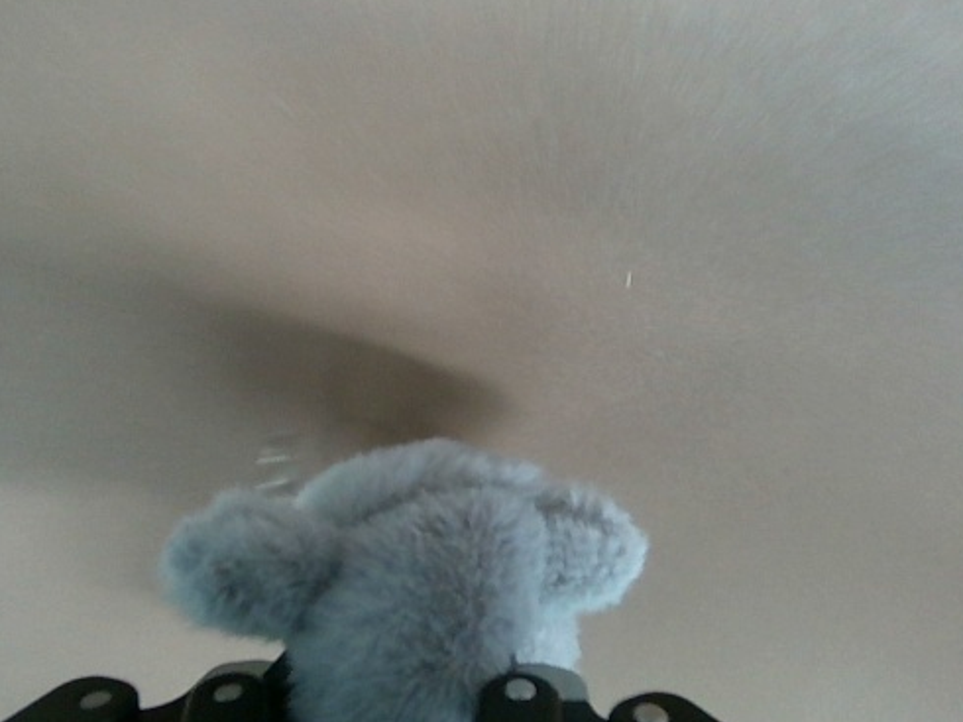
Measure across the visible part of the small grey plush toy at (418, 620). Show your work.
Physical size ≈ 6.9 cm
Endpoints: (294, 684), (627, 515)
Size in the image = √((627 − 294)² + (684 − 515)²) = 373 px
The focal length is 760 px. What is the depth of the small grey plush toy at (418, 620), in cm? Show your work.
Depth = focal length × physical size / size in the image = 760 × 6.9 / 373 = 14.1 cm
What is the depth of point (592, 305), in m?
0.17
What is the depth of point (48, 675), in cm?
22.0
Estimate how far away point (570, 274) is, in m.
0.17
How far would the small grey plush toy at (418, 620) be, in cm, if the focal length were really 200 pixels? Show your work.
Depth = focal length × physical size / size in the image = 200 × 6.9 / 373 = 3.7 cm
